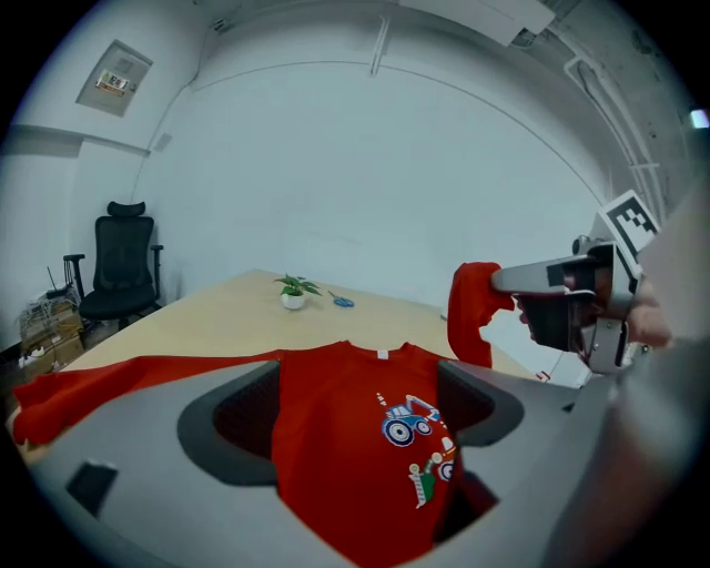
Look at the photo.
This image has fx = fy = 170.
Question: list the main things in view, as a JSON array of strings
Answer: ["red long-sleeved shirt", "table", "potted plant", "small blue object", "office chair", "grippers", "black and white marker", "wall panel"]

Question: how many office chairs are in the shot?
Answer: There is one office chair.

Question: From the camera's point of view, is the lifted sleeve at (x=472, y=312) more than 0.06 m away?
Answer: Yes.

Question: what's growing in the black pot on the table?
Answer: A green leafy plant, but the pot is white.

